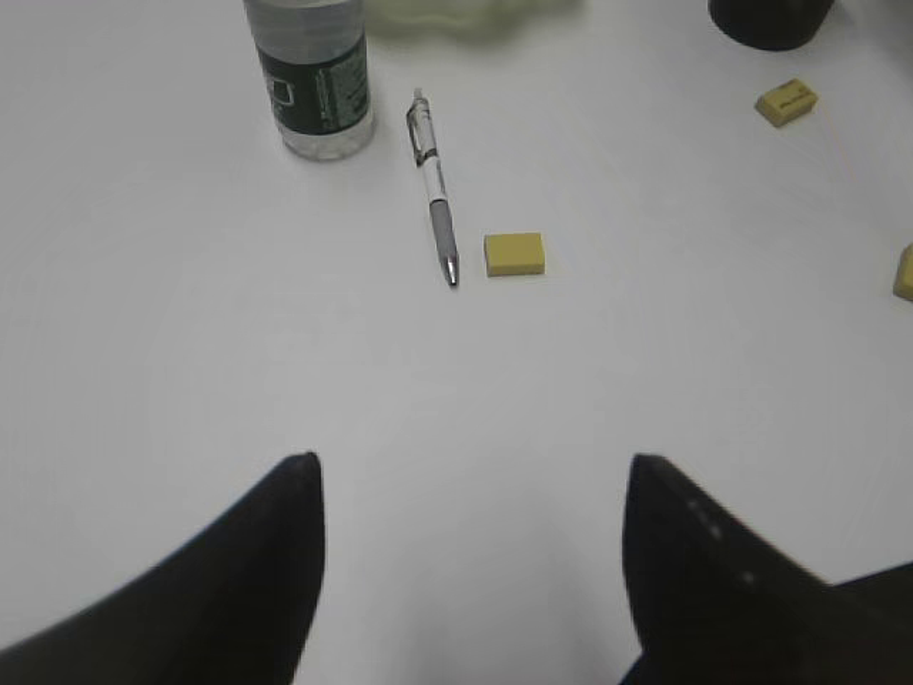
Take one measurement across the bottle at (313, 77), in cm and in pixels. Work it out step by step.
Physical size ~ 5.3 cm
Opposite edges: (267, 81), (365, 73)
Size in the image = sqrt((365 - 267)**2 + (81 - 73)**2) = 98 px
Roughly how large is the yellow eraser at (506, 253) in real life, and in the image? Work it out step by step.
Physical size ~ 3.2 cm
Opposite edges: (486, 255), (544, 252)
Size in the image = sqrt((544 - 486)**2 + (255 - 252)**2) = 58 px
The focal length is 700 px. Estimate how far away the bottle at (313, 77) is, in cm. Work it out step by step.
Distance = focal length * physical size / size in the image = 700 * 5.3 / 98 = 37.9 cm
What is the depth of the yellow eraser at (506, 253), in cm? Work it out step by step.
Distance = focal length * physical size / size in the image = 700 * 3.2 / 58 = 38.6 cm
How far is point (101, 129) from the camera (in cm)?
43.3
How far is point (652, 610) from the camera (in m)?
0.104
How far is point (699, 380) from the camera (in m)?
0.362
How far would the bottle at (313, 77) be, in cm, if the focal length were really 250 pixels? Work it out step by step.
Distance = focal length * physical size / size in the image = 250 * 5.3 / 98 = 13.5 cm
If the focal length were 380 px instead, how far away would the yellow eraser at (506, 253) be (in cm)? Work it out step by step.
Distance = focal length * physical size / size in the image = 380 * 3.2 / 58 = 21.0 cm
